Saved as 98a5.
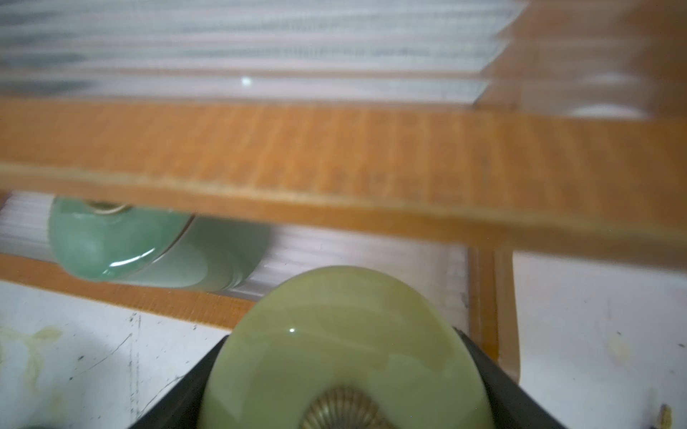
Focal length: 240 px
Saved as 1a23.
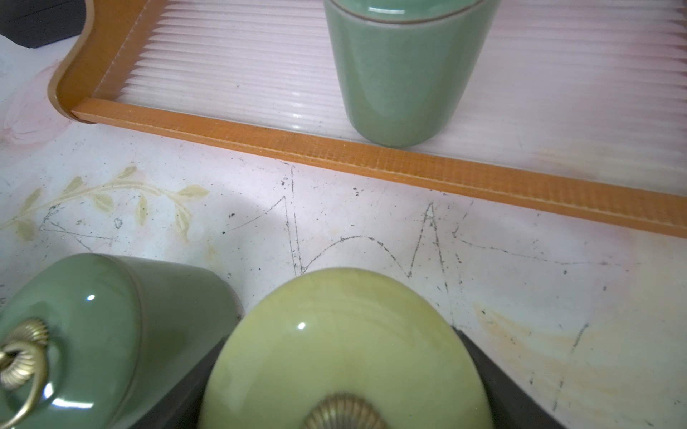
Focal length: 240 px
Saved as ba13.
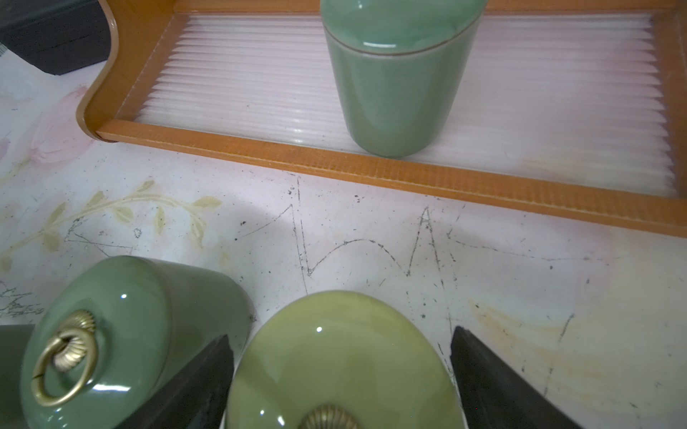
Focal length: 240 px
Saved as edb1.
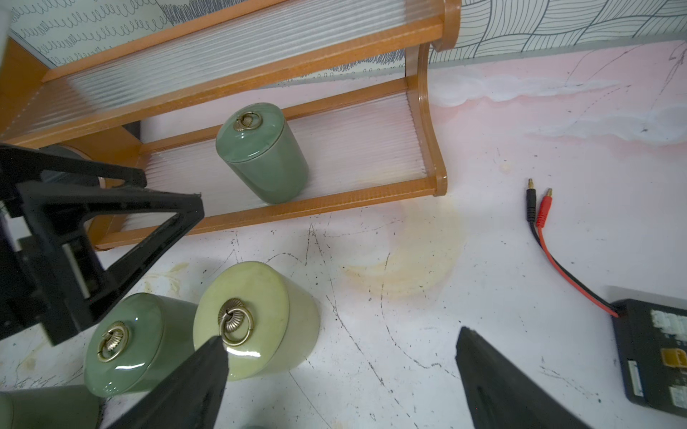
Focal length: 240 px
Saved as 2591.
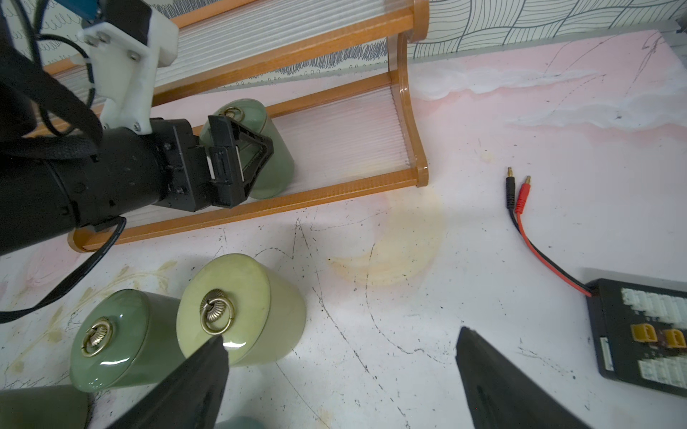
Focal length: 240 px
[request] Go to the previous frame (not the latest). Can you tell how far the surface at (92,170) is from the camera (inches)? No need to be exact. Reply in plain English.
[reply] 7 inches, roughly.
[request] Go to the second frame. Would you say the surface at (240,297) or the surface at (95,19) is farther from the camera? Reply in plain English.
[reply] The surface at (95,19) sits farther back.
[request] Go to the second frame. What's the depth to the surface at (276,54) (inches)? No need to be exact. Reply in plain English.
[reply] Roughly 9 inches from the viewpoint.
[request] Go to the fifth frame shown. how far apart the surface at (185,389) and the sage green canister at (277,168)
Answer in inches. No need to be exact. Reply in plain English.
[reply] I'd say 9 inches.
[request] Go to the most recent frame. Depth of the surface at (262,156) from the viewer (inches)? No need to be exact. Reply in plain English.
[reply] Approximately 9 inches.
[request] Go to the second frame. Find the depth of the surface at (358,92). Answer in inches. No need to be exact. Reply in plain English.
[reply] I'd estimate 5 inches.
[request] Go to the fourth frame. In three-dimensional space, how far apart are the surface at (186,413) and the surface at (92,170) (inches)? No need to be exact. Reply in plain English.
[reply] Around 8 inches.
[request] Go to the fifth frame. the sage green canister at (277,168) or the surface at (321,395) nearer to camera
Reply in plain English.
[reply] The surface at (321,395) is the nearer one.
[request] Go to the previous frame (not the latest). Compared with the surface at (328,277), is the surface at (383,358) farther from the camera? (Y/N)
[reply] N
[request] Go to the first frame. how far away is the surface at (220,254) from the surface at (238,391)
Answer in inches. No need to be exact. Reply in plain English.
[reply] roughly 3 inches
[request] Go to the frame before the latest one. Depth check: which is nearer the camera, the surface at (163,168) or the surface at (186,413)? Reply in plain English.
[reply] The surface at (186,413) is nearer.
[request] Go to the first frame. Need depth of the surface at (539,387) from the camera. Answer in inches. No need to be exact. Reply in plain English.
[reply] About 6 inches from the camera.
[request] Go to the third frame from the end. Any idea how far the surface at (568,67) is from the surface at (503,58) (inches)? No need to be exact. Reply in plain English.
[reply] 2 inches
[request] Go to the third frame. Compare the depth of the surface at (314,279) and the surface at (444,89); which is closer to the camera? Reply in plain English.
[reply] The nearer one is the surface at (444,89).
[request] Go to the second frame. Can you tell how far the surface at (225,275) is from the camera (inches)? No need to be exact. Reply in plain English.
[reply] It's roughly 7 inches from the lens.
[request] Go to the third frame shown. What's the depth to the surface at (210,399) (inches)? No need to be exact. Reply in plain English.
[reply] 3 inches from the camera.
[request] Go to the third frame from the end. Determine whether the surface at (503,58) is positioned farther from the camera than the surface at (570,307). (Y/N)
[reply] Y
